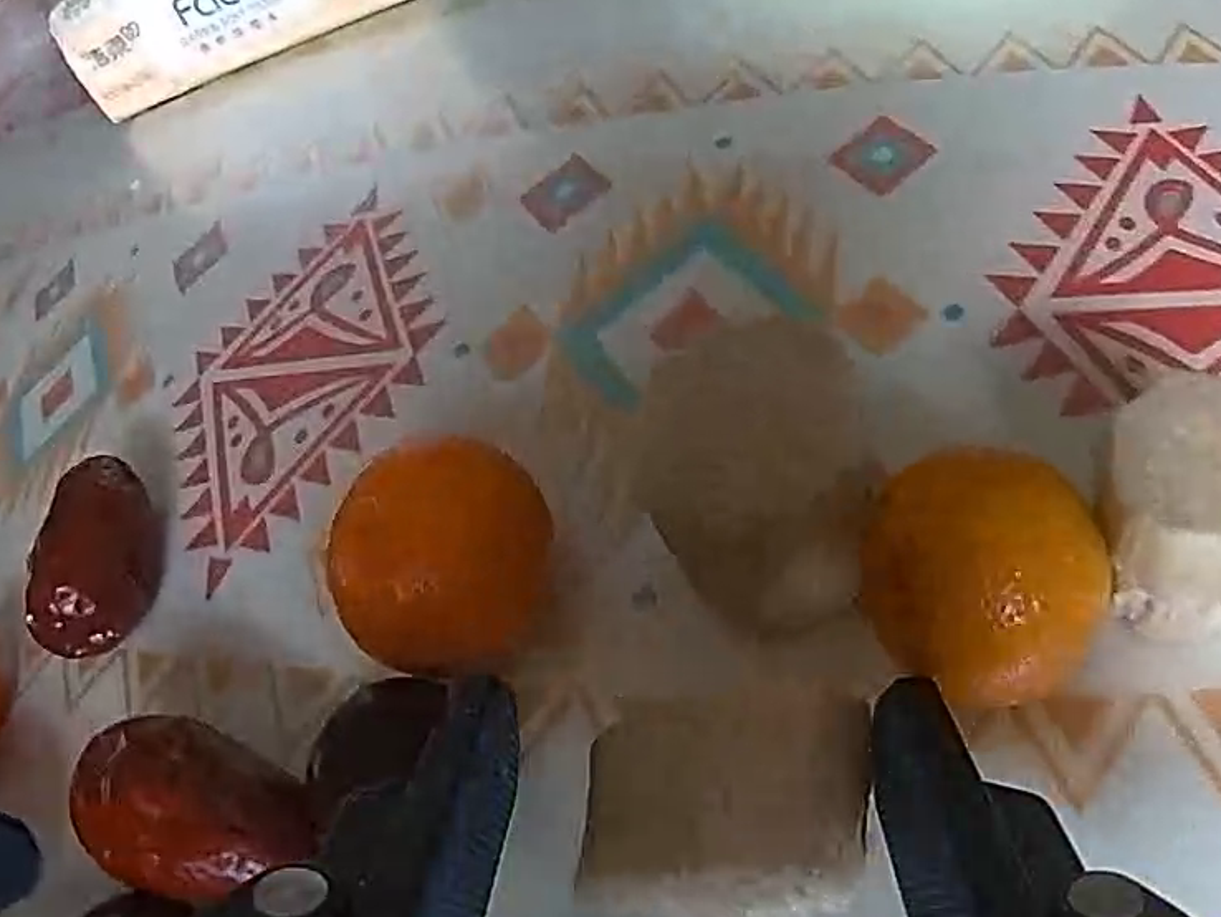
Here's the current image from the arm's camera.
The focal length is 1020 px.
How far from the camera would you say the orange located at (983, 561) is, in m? It's 0.111 m away.
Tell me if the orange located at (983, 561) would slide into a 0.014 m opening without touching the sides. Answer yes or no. No
